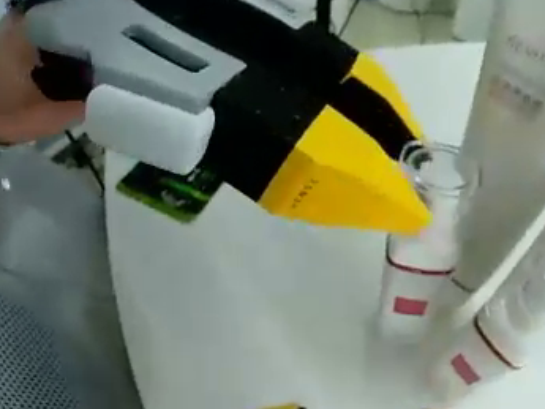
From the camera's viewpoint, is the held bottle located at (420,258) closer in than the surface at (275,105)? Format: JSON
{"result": false}
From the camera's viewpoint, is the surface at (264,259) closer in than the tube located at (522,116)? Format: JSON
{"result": false}
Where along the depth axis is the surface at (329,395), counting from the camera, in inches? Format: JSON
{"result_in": 6.3}
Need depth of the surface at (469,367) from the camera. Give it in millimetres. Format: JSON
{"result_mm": 105}
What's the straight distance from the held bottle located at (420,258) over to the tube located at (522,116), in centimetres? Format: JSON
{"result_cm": 6.5}
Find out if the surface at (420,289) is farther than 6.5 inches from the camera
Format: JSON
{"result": false}
